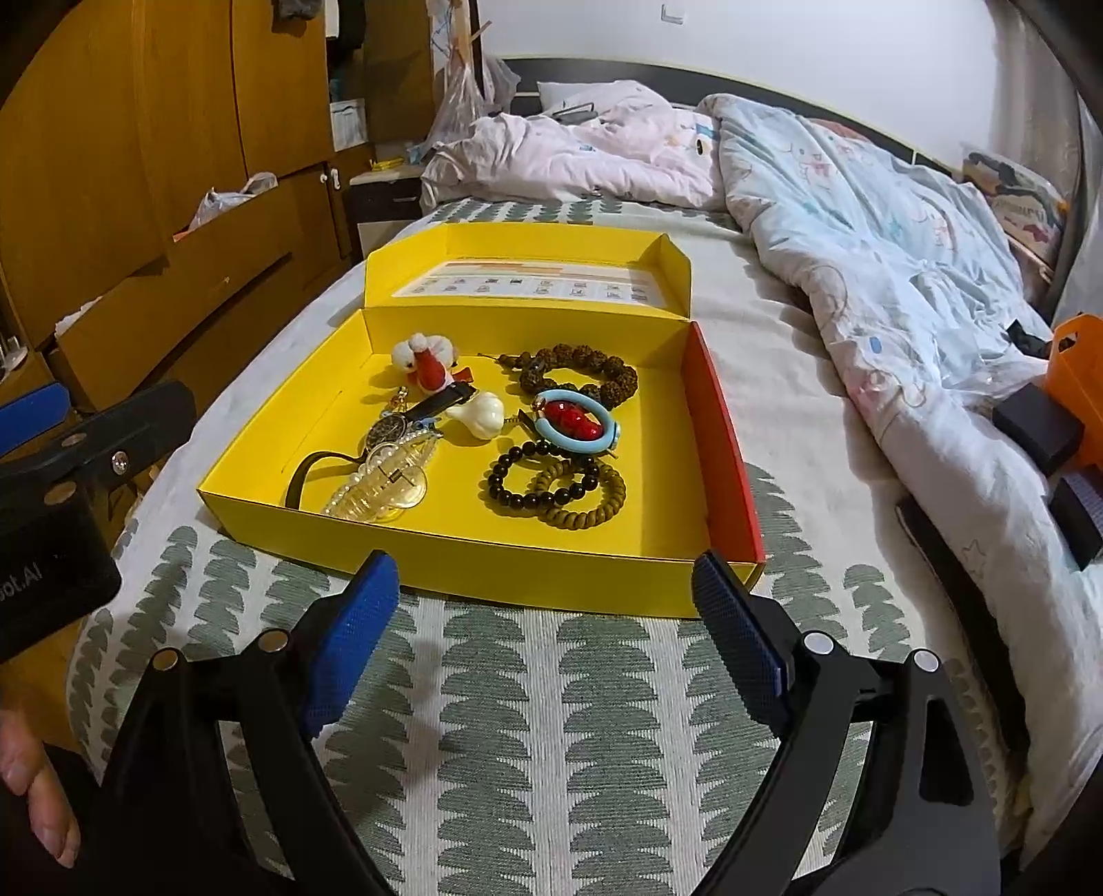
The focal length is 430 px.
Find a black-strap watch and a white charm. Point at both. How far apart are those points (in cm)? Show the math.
Black-strap watch: pixel (386, 430), depth ≈ 30.2 cm
White charm: pixel (480, 412), depth ≈ 28.8 cm
Offset in the image plane ≈ 7.5 cm
Depth offset = 30.2 - 28.8 = 1.4 cm
Total distance = √(offset in the image plane² + depth offset²) = √(7.5² + 1.4²) = 7.6 cm
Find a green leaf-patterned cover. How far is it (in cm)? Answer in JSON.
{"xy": [551, 724], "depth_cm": 17.8}
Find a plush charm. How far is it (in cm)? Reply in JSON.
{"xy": [427, 364], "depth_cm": 32.9}
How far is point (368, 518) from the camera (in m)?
0.247
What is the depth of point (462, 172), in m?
0.848
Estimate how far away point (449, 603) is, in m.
0.227
